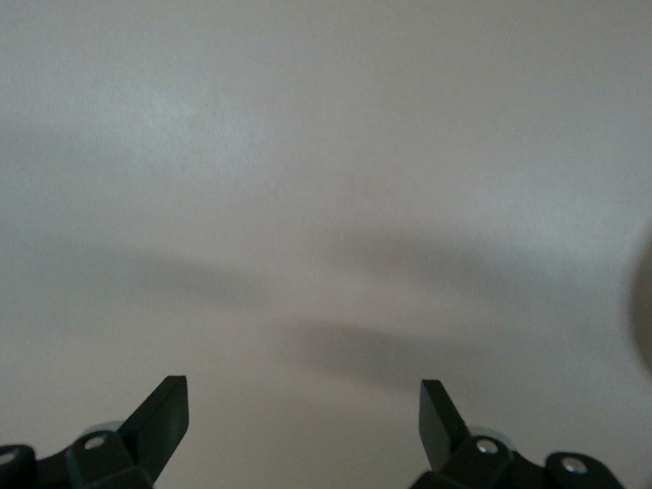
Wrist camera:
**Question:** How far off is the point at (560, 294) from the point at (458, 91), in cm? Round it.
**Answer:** approximately 17cm

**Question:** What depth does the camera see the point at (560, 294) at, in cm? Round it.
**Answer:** approximately 30cm

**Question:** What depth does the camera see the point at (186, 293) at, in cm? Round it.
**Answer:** approximately 30cm

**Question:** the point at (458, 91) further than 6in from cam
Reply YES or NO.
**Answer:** YES

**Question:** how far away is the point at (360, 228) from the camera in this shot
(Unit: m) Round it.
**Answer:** approximately 0.29m

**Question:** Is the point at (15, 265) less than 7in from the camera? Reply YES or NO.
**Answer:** NO

